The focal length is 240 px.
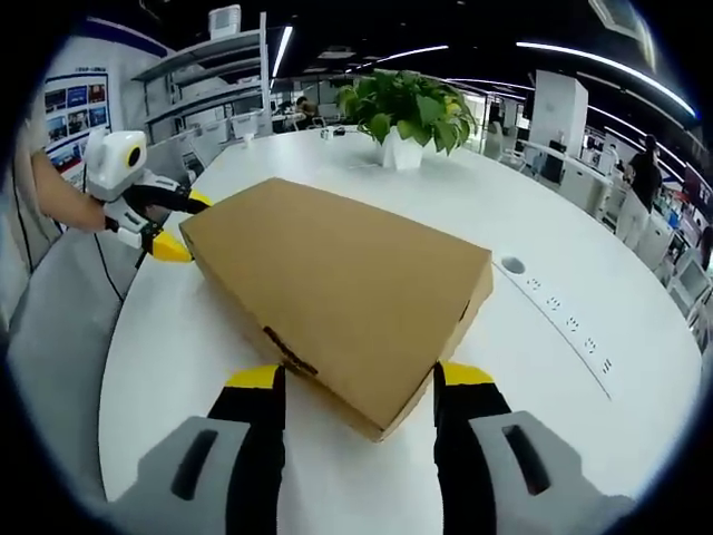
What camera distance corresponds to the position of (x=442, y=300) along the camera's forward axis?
0.127m

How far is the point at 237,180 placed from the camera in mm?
621

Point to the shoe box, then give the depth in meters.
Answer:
(345,295), 0.131 meters

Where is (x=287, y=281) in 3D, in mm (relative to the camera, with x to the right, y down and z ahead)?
(-43, 11, 142)

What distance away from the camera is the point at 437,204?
44.0 centimetres

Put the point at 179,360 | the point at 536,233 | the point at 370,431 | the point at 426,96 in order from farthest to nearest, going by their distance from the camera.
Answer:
the point at 426,96 > the point at 536,233 > the point at 179,360 > the point at 370,431

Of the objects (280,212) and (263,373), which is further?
(280,212)

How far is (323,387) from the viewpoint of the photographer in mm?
94

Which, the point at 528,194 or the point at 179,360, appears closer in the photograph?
the point at 179,360

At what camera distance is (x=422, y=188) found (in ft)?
1.658

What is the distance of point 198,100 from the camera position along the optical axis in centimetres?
140.9

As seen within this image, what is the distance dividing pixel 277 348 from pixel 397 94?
0.572 metres

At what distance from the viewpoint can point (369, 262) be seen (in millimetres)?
154

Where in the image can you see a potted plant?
[403, 113]

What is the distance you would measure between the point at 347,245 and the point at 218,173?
827 millimetres

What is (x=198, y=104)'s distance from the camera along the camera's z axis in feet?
5.280

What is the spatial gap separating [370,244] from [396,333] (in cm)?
7.6

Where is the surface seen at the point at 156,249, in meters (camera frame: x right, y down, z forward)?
(-0.204, -0.015, 0.173)

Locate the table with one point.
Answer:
[579,268]

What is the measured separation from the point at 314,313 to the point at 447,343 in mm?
71
